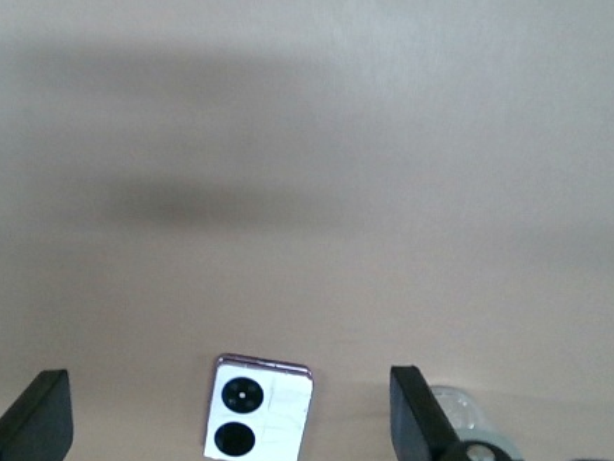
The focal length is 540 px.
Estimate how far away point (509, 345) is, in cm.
40.8
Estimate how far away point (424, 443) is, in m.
0.116
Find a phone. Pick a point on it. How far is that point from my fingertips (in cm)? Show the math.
Where the fingertips would meet: pixel (231, 376), depth: about 16.4 cm
Phone: pixel (260, 415), depth: about 41.6 cm
Ahead = object depth - fingertip depth = 41.6 - 16.4 = 25.2 cm
Right of the fingertips: about 0.6 cm
Down from the fingertips: about 12.2 cm
Total distance = sqrt(ahead^2 + right^2 + down^2) = sqrt(25.2^2 + 0.6^2 + 12.2^2) = 28.0 cm
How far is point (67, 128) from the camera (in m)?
0.381
